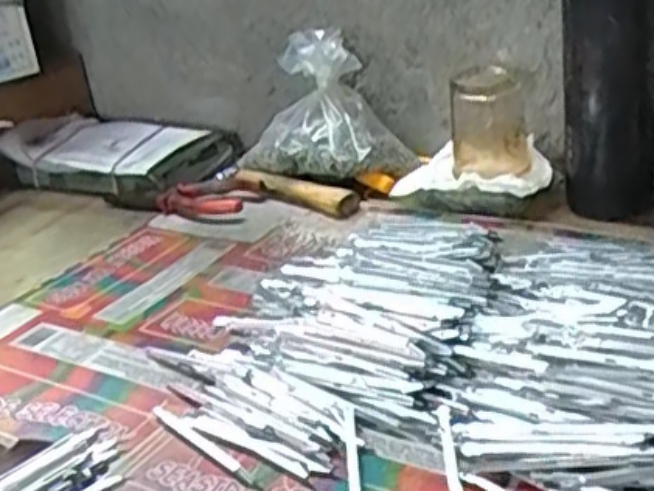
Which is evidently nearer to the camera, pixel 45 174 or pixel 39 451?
pixel 39 451

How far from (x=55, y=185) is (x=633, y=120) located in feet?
1.680

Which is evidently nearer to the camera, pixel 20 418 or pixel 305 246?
pixel 20 418

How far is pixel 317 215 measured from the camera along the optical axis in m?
0.702

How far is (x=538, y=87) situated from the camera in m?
0.688

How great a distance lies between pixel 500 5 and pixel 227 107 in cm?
29.0

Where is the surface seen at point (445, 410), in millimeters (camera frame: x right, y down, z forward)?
(60, 85, 451)

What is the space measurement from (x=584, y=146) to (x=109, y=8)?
1.528 feet

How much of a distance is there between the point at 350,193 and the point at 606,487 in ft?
1.215

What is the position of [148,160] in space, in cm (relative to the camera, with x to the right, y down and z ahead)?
(-15.9, -7.5, 79.5)

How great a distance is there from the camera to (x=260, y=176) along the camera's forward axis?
75.3 cm

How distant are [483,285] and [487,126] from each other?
192 mm

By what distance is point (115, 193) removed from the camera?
0.793 m

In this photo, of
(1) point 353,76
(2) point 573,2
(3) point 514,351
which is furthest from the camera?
(1) point 353,76

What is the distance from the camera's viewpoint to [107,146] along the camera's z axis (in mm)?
821

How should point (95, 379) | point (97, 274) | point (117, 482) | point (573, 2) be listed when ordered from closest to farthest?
1. point (117, 482)
2. point (95, 379)
3. point (573, 2)
4. point (97, 274)

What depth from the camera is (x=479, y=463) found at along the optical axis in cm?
41.6

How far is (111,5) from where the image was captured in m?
0.837

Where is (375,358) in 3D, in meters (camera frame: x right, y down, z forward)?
(0.026, 0.061, 0.483)

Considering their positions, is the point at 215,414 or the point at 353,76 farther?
the point at 353,76

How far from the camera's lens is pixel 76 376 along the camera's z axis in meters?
0.543

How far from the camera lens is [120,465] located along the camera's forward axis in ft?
1.445

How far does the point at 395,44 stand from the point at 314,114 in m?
0.088
